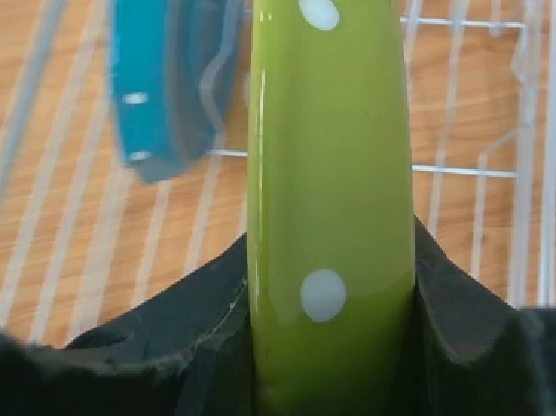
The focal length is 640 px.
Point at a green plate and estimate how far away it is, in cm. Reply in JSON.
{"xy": [330, 134], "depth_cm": 9.1}
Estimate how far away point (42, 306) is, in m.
0.441
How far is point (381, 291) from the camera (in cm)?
9.0
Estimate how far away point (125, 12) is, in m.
0.288
